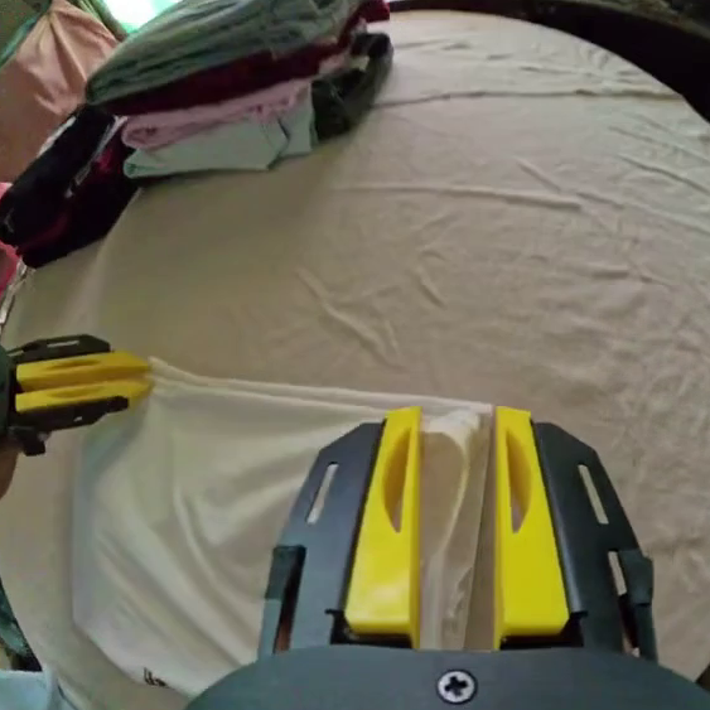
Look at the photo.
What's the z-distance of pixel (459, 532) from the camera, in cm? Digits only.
22.6
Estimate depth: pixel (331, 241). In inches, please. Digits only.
15.4
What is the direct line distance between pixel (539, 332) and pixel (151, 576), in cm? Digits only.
45.7
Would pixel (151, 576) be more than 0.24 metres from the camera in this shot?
Yes
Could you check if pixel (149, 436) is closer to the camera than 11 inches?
No
